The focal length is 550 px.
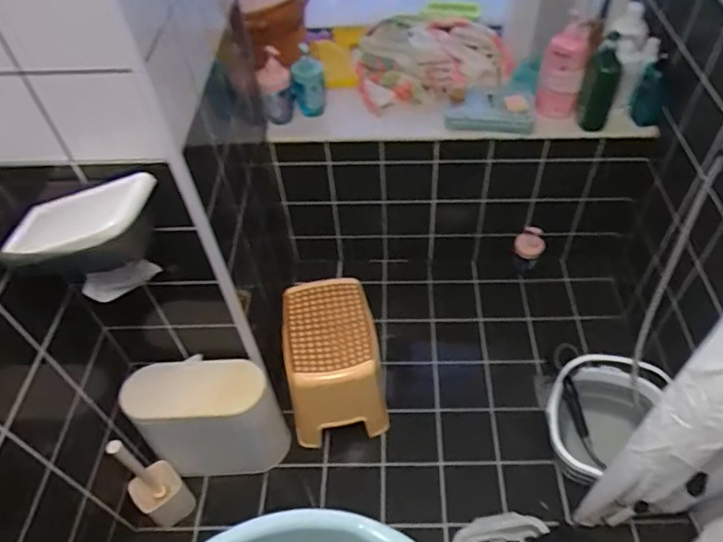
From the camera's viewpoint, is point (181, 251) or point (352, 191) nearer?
point (181, 251)

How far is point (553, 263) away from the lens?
179.2 centimetres

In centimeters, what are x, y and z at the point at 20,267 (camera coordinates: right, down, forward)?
(-49.5, -0.5, 83.5)

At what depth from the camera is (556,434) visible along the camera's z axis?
4.485ft

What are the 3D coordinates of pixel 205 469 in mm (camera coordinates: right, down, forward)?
(-382, 489, 1379)

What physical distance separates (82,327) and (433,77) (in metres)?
1.10

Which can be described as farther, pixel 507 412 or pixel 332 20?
pixel 332 20

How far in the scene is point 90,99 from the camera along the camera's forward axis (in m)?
0.96

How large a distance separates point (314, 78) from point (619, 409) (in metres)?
1.17

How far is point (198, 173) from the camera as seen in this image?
1555 mm

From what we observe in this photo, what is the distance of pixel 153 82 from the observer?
2.866 feet

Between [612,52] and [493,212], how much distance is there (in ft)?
1.81

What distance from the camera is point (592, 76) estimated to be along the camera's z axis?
4.394ft

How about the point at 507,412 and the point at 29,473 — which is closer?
the point at 29,473

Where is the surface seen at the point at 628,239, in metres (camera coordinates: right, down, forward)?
(0.843, -0.101, 1.678)

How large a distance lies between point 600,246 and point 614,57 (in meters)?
0.63

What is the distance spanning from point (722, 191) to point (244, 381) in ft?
3.60

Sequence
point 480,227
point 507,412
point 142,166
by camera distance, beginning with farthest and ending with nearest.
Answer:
point 480,227
point 507,412
point 142,166

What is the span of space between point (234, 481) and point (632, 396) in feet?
3.35

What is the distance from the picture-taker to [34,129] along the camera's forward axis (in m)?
0.82

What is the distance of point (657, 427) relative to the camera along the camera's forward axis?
35.06 inches

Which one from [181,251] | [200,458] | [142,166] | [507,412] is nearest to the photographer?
[142,166]

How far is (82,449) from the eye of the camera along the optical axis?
4.018ft
